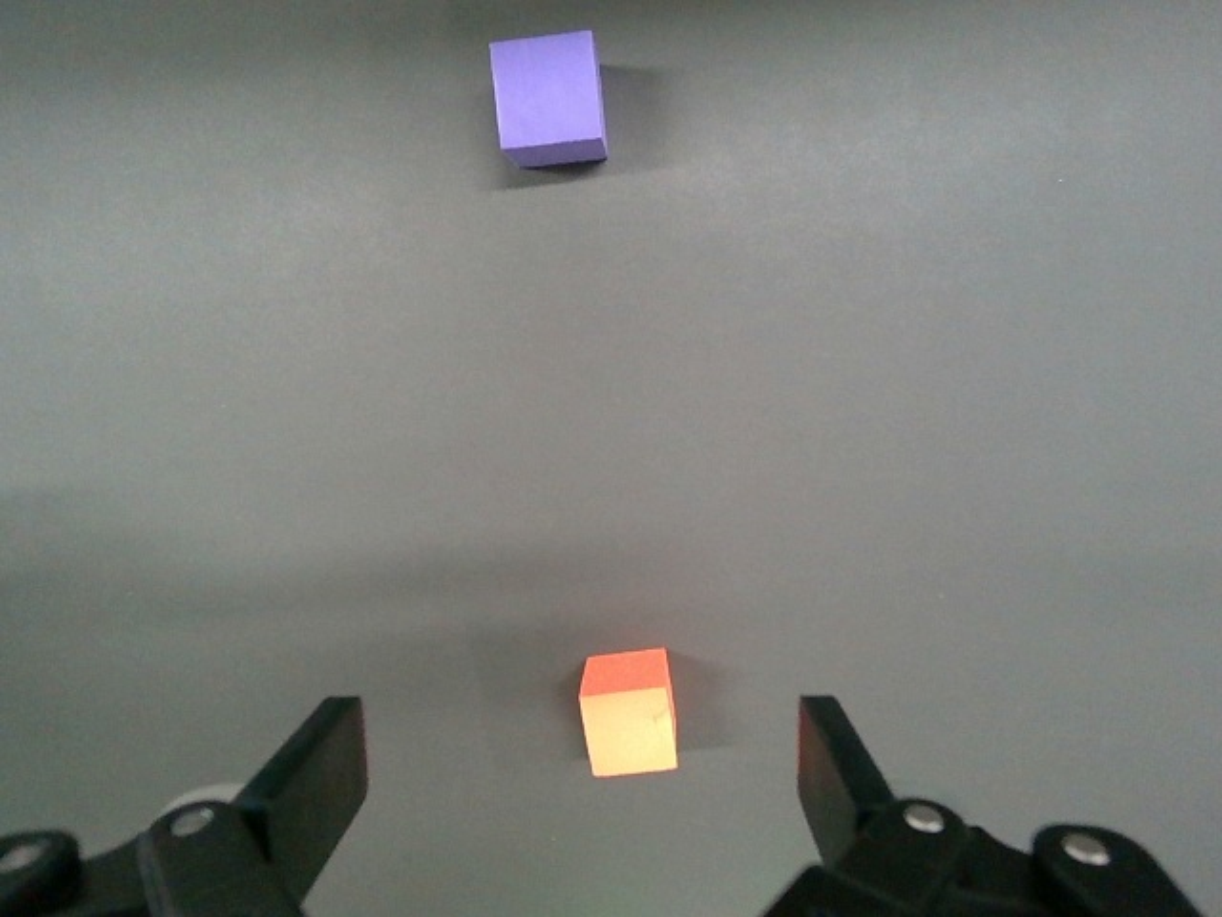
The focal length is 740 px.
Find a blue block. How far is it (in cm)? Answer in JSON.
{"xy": [545, 75], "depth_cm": 43.4}
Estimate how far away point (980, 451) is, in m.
0.51
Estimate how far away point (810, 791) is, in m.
0.14
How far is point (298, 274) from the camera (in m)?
0.52
